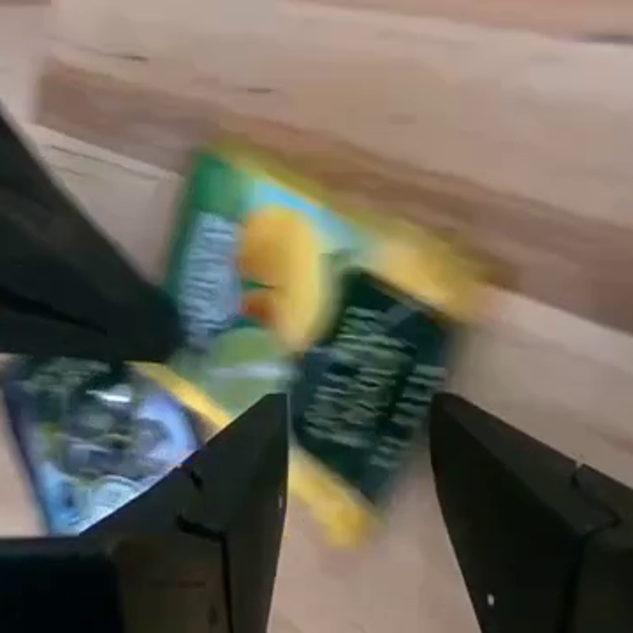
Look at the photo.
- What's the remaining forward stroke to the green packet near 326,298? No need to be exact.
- 1 cm
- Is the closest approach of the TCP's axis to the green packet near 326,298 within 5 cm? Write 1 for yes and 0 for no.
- 1
